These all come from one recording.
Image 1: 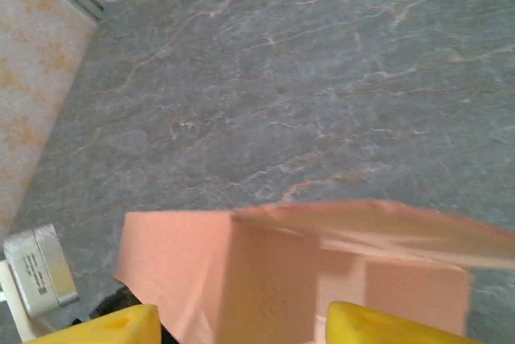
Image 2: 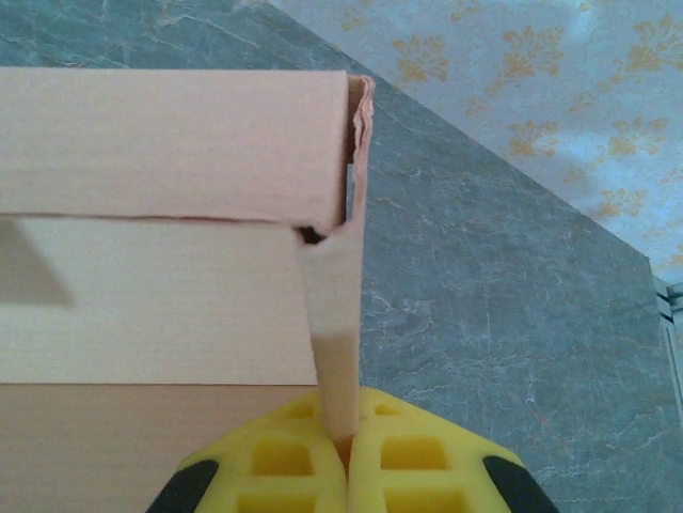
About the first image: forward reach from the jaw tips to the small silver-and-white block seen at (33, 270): 6.4 centimetres
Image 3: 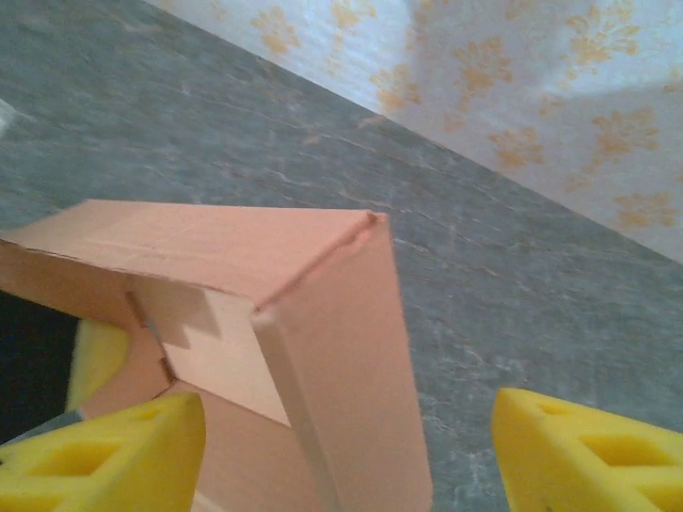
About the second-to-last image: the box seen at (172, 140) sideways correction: left 2.6 centimetres
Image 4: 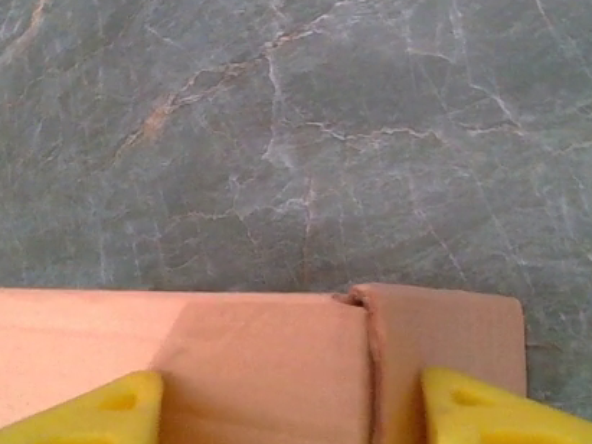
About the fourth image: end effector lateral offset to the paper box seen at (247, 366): left 0.7 centimetres
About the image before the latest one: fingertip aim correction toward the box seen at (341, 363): left 0.1 centimetres and up 1.4 centimetres
